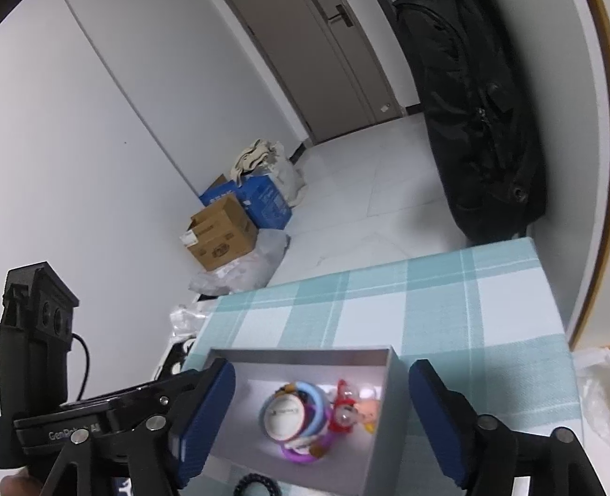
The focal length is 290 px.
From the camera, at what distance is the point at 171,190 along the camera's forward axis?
1.26m

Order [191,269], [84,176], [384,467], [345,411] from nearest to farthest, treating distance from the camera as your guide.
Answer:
[384,467], [345,411], [84,176], [191,269]

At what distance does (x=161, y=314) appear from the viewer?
108.9 cm

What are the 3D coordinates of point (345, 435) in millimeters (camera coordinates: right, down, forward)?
(30, 145, 190)

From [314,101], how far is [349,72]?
15.91 inches

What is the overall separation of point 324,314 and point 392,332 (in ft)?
0.29

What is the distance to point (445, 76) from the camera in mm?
274

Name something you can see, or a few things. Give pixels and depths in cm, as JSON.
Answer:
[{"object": "round white pin badge", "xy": [285, 414], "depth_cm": 20.5}, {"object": "red-and-pink charm", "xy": [347, 411], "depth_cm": 18.7}, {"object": "grey box", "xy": [384, 453], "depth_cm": 13.3}, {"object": "large black bag", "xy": [471, 100], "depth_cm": 27.7}]

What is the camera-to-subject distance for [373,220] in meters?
1.20

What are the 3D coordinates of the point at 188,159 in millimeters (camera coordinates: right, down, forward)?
(-605, -470, 1383)

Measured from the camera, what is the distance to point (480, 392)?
163mm

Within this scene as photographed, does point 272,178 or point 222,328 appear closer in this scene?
point 222,328

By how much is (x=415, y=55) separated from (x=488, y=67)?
0.338 ft

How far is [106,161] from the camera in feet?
3.20

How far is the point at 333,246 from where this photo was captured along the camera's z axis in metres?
1.19

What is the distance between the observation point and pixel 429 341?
0.727ft

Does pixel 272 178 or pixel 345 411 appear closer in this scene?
pixel 345 411

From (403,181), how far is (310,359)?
128.2cm
